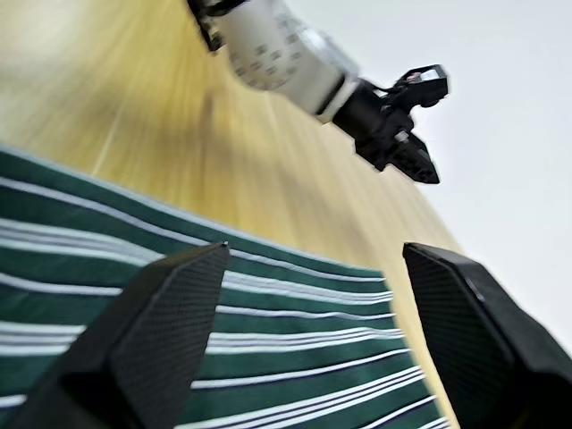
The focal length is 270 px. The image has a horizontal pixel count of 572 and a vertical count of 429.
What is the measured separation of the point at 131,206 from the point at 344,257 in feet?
0.760

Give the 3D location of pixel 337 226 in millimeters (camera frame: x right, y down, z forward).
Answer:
(61, -5, 367)

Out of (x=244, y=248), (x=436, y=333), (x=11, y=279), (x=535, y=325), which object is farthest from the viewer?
(x=244, y=248)

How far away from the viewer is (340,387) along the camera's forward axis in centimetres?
21.0

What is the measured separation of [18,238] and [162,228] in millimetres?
73

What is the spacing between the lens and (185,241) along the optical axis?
0.648ft

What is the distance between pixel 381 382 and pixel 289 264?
0.132m

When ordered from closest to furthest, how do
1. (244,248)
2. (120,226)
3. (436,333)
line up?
(436,333)
(120,226)
(244,248)

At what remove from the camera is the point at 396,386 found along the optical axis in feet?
0.813

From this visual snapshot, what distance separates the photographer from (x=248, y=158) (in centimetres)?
32.3

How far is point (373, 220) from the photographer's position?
0.458 meters

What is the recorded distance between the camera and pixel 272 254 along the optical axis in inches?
9.88

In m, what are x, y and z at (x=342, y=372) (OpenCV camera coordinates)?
(0.041, 0.116, 0.221)

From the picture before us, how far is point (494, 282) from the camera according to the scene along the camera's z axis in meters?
0.065

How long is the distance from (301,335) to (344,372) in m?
0.047

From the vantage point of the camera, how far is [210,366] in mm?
161

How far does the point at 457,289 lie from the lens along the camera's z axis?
66 millimetres

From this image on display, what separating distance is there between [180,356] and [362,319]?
0.239m

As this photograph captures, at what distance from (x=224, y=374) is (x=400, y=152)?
265mm

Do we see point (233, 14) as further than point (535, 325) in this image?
Yes

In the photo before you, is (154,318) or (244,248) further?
(244,248)

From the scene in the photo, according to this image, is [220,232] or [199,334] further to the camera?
[220,232]

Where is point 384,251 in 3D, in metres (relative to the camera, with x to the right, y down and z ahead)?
(0.141, 0.033, 0.414)
